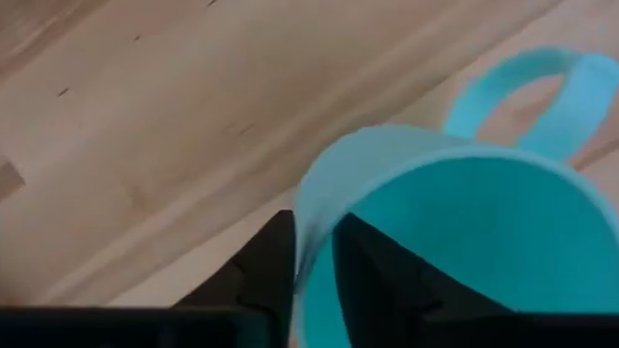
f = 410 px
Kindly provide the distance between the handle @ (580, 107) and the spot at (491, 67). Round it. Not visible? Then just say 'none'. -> The distance is about 8 cm.
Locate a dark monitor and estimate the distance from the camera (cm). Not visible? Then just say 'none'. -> none
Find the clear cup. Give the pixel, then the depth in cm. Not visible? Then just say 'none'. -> none
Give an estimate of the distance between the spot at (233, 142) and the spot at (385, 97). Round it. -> I get 7 cm.
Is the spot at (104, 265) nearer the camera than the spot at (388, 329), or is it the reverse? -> The spot at (388, 329), it seems.
